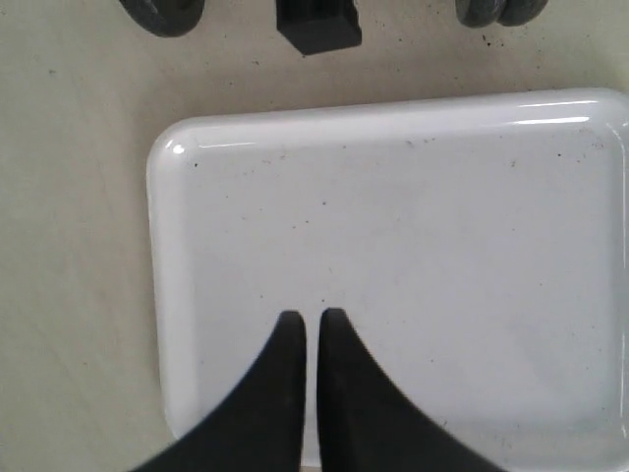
Point x=391, y=103 appears at a camera distance of 254 mm.
Looking through the camera, point x=588, y=434 is about 253 mm away.
The distance from point x=231, y=234 to point x=103, y=289 is 87 mm.
